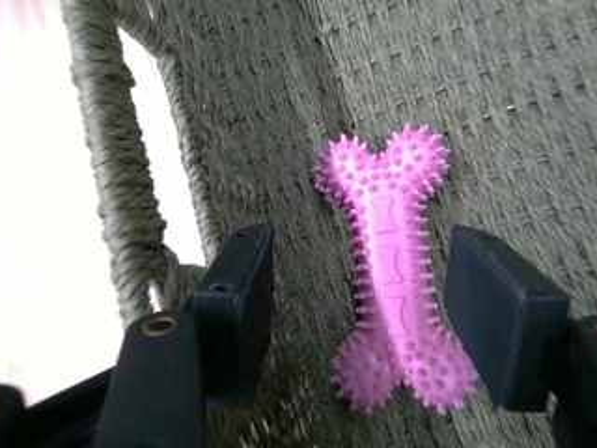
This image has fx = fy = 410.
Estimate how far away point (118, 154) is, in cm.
9.5
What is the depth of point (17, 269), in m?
0.242
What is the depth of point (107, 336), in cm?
22.4
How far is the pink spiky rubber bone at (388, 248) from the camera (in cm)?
16.5
